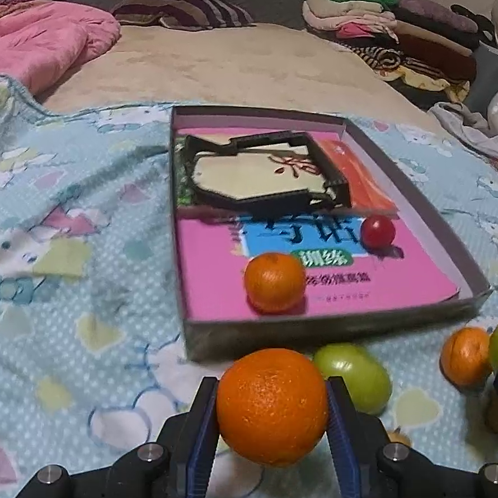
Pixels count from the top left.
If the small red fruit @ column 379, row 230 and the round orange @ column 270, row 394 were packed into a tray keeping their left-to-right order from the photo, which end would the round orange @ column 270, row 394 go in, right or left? left
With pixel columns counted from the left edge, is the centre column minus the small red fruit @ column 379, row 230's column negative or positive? negative
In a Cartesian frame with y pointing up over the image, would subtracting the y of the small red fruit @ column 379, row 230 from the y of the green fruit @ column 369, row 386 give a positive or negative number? negative
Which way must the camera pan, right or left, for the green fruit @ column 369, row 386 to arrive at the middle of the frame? right
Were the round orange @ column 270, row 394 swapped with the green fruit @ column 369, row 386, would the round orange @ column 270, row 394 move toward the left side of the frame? no
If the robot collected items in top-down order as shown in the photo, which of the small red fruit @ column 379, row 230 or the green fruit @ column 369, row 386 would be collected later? the green fruit
